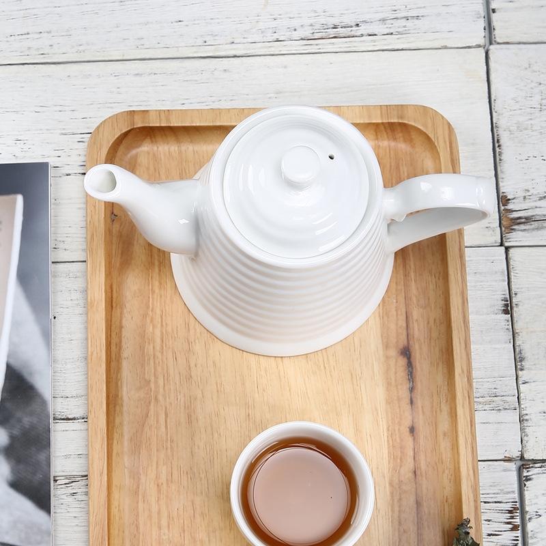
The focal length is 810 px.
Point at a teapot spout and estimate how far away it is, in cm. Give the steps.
Location: (150, 205)
Endpoints: (89, 170), (196, 232)
Span in the image = sqrt((196 - 89)^2 + (232 - 170)^2) = 124 px
True span: about 6.3 cm
Depth = focal length * true span / span in the image = 810 * 6.3 / 124 = 41.2 cm
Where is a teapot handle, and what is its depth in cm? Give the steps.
Location: (435, 206)
Endpoints: (388, 220), (494, 188)
Span in the image = sqrt((494 - 388)^2 + (220 - 188)^2) = 111 px
True span: about 5.6 cm
Depth = focal length * true span / span in the image = 810 * 5.6 / 111 = 40.9 cm
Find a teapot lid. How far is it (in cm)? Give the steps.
Location: (297, 181)
Endpoints: (276, 255), (316, 108)
Span in the image = sqrt((316 - 276)^2 + (255 - 108)^2) = 152 px
True span: about 7.5 cm
Depth = focal length * true span / span in the image = 810 * 7.5 / 152 = 40.0 cm
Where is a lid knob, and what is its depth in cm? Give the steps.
Location: (300, 166)
Endpoints: (295, 187), (305, 146)
Span in the image = sqrt((305 - 295)^2 + (187 - 146)^2) = 42 px
True span: about 2.0 cm
Depth = focal length * true span / span in the image = 810 * 2.0 / 42 = 38.6 cm
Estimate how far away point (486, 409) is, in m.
0.543
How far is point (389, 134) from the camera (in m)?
0.525
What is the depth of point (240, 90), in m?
0.555
